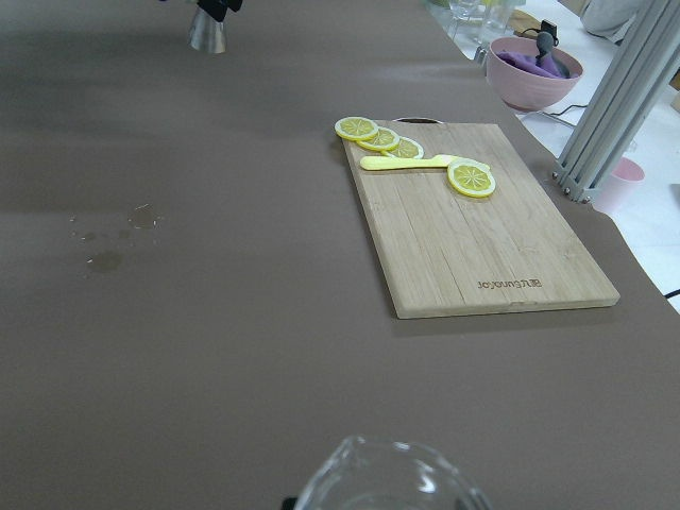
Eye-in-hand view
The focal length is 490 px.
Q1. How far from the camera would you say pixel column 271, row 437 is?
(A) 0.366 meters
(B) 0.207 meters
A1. (A) 0.366 meters

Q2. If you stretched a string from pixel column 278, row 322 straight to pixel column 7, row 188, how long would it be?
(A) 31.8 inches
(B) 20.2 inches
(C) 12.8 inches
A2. (C) 12.8 inches

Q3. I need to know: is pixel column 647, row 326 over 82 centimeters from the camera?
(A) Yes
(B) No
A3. (B) No

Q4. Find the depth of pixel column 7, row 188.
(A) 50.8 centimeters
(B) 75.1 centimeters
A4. (A) 50.8 centimeters

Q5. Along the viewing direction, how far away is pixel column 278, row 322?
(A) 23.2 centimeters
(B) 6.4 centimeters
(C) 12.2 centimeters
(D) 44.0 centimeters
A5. (D) 44.0 centimeters

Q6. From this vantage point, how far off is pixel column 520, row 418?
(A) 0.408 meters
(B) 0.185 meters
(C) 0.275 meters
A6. (A) 0.408 meters

